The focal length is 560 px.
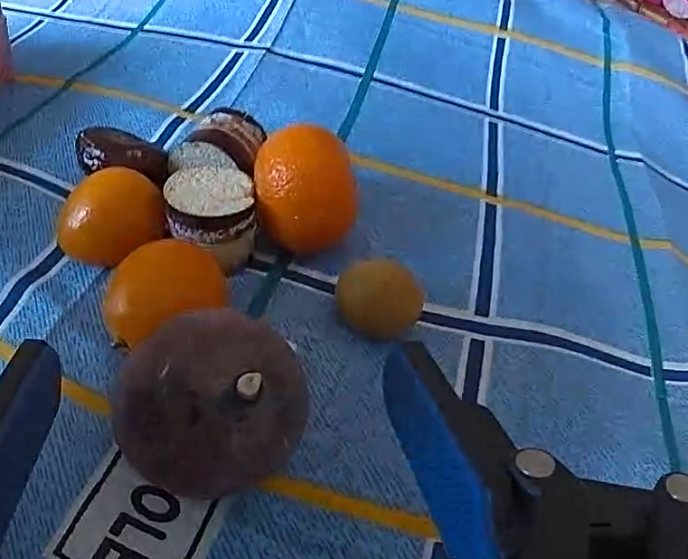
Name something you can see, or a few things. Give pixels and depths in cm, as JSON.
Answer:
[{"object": "brown passion fruit", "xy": [209, 402], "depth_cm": 11.4}, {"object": "small yellow-green fruit", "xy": [378, 298], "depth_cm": 17.8}]

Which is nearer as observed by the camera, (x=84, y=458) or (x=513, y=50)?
(x=84, y=458)

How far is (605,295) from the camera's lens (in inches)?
8.59

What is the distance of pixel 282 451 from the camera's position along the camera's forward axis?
127 mm

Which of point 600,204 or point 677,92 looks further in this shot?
point 677,92

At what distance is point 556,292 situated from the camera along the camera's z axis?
0.215m

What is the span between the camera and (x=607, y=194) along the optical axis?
27.1 centimetres

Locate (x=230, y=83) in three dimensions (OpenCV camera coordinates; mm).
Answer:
(-61, -107, 286)

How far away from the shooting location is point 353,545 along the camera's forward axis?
0.138 m

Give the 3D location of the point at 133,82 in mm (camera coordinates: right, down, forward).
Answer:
(-114, -108, 276)

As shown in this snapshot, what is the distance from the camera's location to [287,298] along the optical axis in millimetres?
193

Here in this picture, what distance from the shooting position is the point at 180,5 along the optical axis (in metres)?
0.331

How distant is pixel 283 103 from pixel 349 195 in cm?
11.2

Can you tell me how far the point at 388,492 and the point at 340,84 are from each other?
22.5 centimetres

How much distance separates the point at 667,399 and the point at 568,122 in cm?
19.0

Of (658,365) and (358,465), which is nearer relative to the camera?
(358,465)

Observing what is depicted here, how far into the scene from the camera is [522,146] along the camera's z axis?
0.944ft
